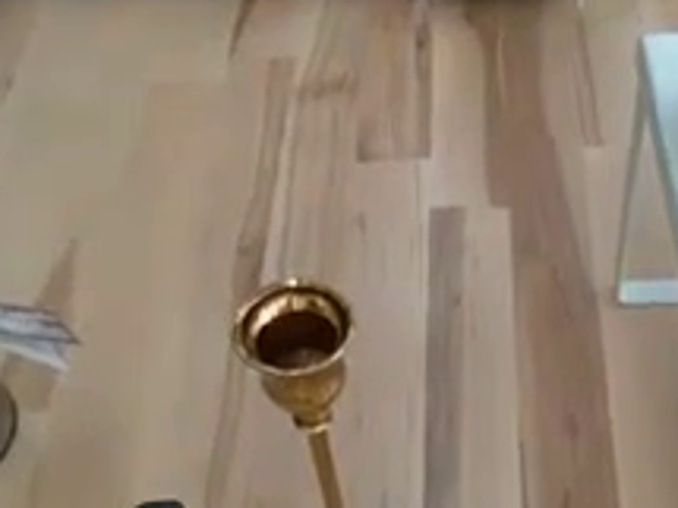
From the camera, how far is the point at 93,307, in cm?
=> 55.1
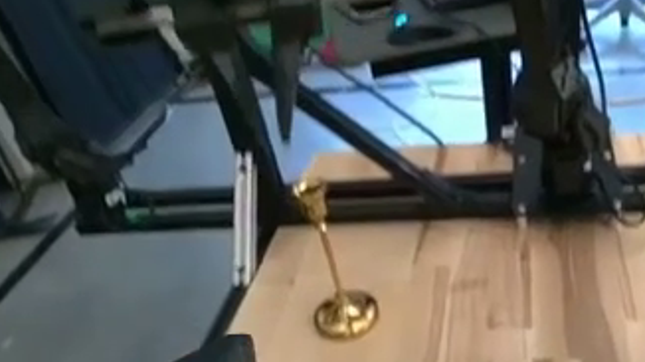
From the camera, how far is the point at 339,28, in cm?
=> 120.8
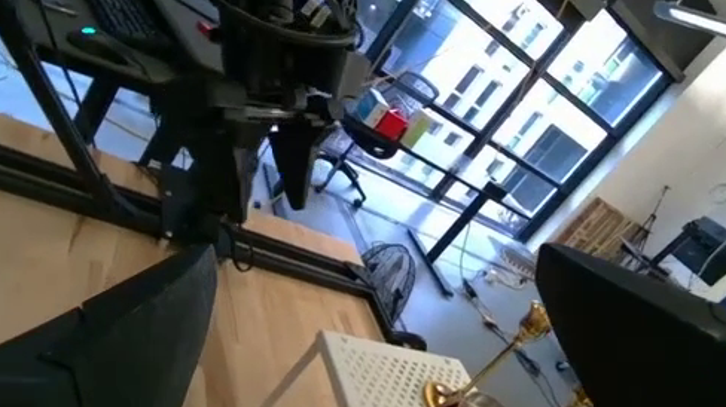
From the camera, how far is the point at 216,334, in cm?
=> 63.9
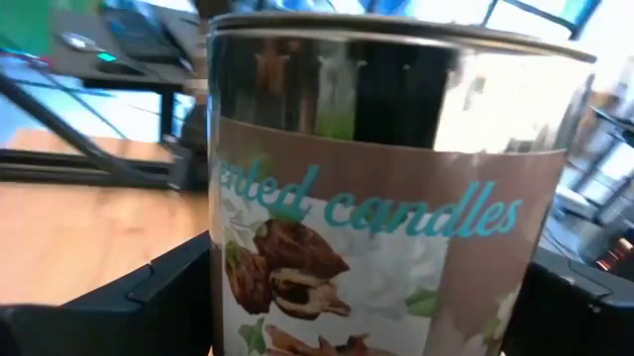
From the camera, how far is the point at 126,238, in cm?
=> 51.5
